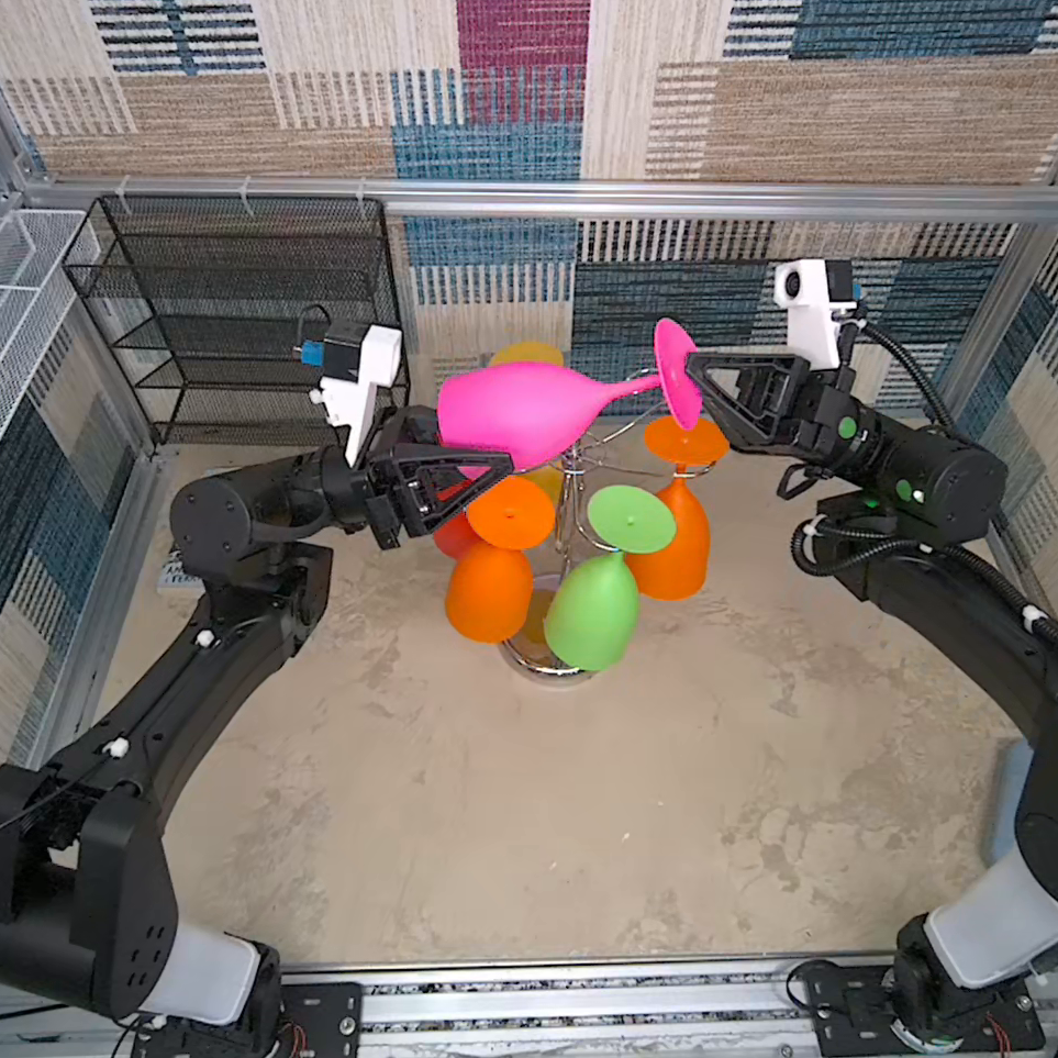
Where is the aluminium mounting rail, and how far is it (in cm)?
(456, 1050), 74.1 cm
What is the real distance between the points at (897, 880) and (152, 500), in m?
1.03
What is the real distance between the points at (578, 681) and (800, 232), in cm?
62.3
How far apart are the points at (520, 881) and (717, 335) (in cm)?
75.8
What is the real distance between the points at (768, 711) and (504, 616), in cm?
36.0
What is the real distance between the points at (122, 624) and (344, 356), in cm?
67.3
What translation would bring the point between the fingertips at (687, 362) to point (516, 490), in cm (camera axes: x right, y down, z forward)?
-11.9, 8.8, 13.3
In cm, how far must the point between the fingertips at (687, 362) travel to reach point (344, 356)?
23.5
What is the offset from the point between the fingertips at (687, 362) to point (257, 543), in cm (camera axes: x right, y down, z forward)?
-28.7, 12.5, -4.3
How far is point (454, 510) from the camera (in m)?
0.58
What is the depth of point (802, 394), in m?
0.58
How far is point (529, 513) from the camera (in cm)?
70.2
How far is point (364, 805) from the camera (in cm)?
87.9
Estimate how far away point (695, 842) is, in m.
0.85
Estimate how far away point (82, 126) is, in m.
0.91
